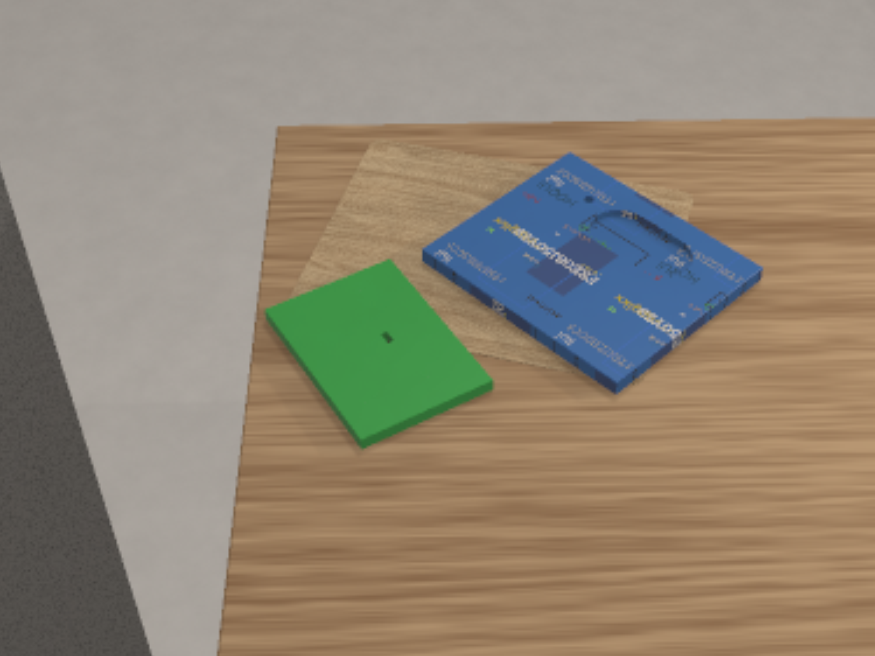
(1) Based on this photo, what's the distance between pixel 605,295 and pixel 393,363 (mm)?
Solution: 172mm.
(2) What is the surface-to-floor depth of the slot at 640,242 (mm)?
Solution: 7mm.
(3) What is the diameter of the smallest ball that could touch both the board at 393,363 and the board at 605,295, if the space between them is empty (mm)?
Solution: 25mm.
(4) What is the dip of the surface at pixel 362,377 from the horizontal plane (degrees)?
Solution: 0 degrees.
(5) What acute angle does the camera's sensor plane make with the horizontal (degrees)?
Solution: 45 degrees.
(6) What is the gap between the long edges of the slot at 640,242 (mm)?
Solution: 47mm.
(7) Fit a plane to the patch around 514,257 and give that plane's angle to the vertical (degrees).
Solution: 90 degrees.
